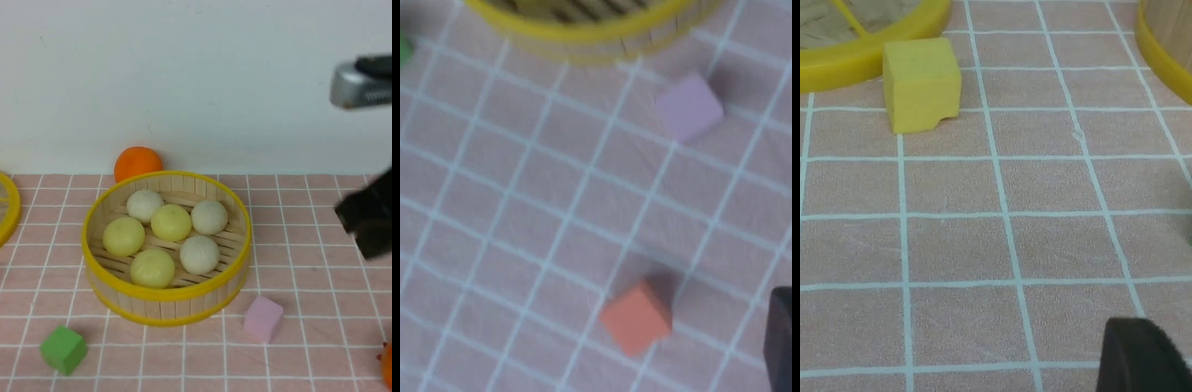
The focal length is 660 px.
Is the gap between the camera and the surface at (849, 191) smaller than 10 cm? Format: JSON
=> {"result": false}
How far is the counter at (818, 222) from me, looking through this camera? Use centimetres. Format: JSON
=> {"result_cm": 30.4}
distance the counter at (818, 222) and the surface at (849, 191)
Use centimetres. Format: JSON
=> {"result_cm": 2.6}
what's the real distance the surface at (1169, 141) to the surface at (1156, 268)
Use centimetres. Format: JSON
=> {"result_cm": 9.9}
How far off is the surface at (1024, 103) from the surface at (995, 350)? Use centimetres. Format: JSON
=> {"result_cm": 17.4}
How far does the camera sit from the surface at (1156, 268)? Use centimetres. Format: JSON
=> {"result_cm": 31.6}
